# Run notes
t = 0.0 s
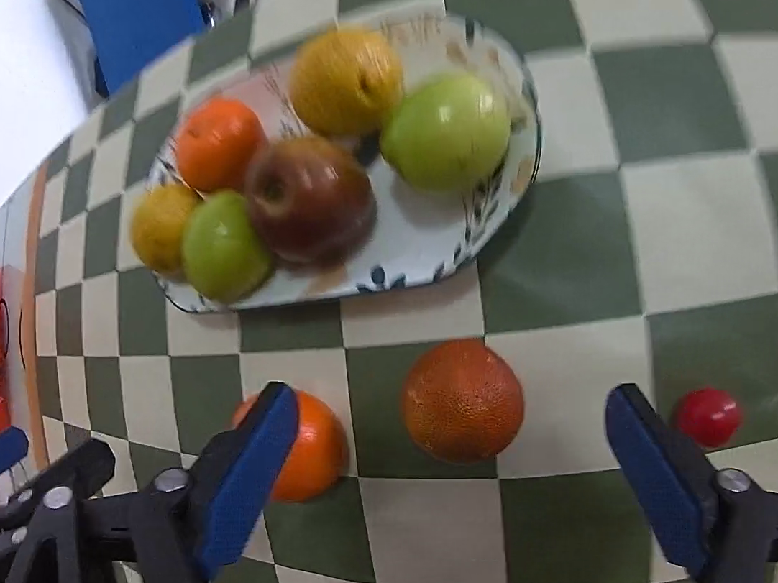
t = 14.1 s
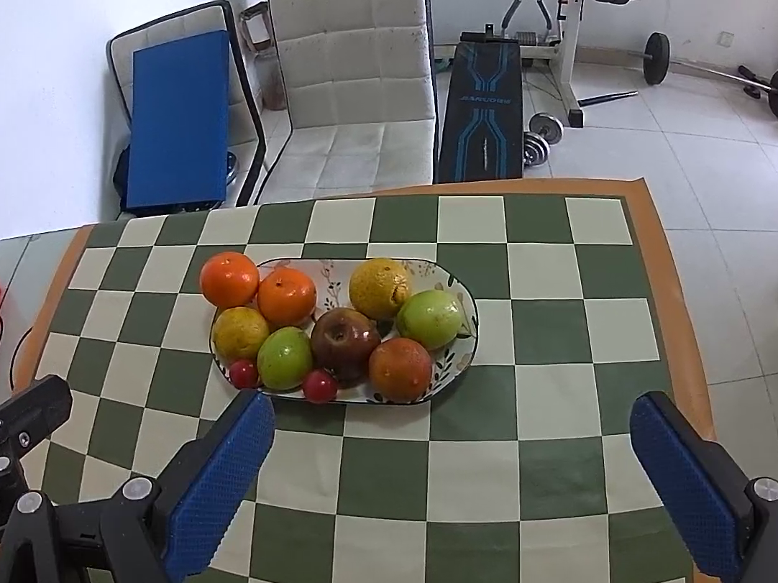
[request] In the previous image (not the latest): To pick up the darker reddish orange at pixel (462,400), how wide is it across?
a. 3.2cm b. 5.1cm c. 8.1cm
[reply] b.
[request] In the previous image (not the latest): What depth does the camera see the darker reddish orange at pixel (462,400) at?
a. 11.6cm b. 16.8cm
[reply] b.
